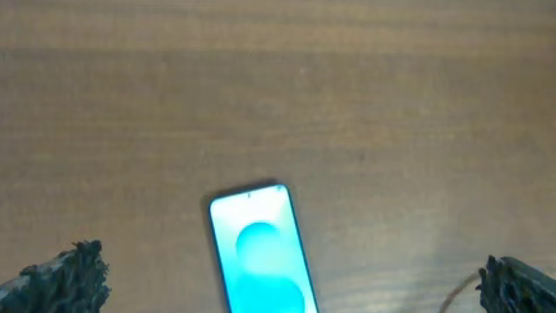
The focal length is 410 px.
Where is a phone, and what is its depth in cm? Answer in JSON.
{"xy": [262, 260], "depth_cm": 36.3}
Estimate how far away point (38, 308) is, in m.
0.080
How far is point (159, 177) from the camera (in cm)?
36.5
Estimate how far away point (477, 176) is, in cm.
46.5
